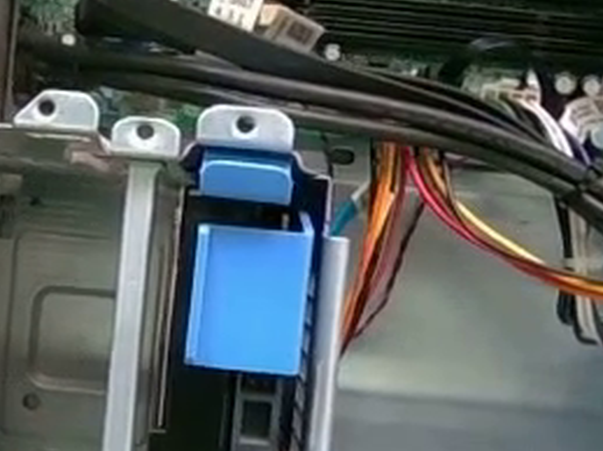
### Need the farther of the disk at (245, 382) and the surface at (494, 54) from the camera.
The surface at (494, 54).

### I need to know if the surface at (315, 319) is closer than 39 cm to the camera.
Yes.

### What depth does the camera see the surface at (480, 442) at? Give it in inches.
13.1 in.

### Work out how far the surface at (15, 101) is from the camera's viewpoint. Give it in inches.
11.8 in.

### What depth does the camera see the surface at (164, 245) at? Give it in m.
0.172 m.

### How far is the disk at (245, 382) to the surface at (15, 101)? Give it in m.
0.168 m.

